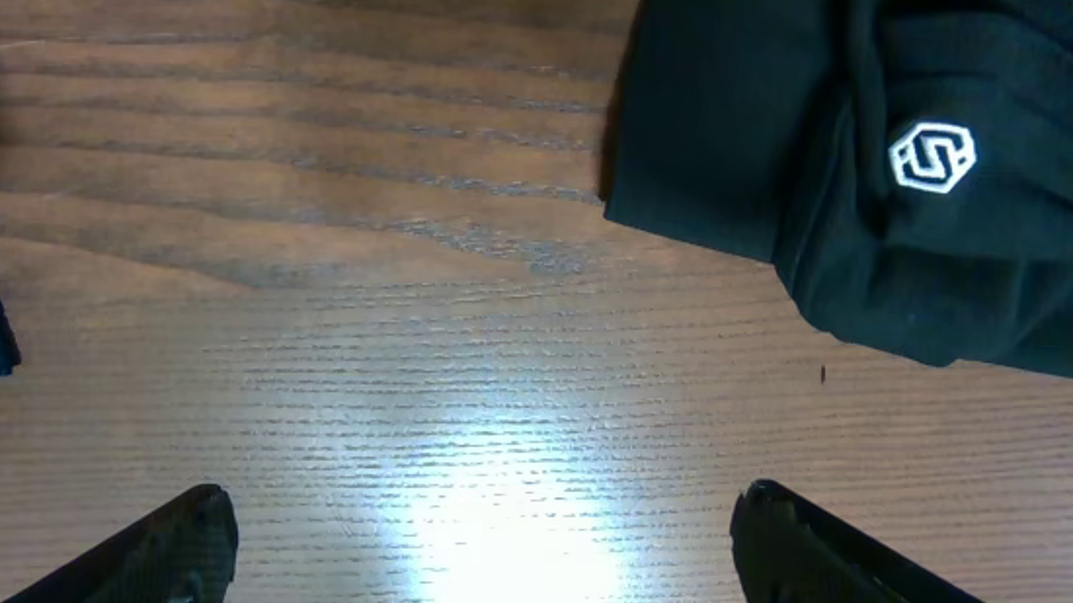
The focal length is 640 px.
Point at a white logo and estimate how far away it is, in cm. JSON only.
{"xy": [935, 151], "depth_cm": 15.3}
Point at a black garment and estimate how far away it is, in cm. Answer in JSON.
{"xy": [826, 45], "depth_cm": 17.7}
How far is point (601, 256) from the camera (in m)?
0.192
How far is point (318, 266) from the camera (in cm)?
18.8
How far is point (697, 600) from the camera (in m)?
0.217
